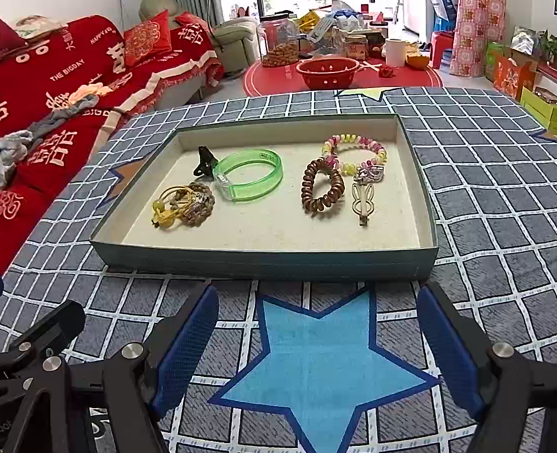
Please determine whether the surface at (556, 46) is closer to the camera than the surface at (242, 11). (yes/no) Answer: Yes.
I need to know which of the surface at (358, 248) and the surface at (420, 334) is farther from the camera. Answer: The surface at (358, 248).
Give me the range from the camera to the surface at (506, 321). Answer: 16.3 cm.
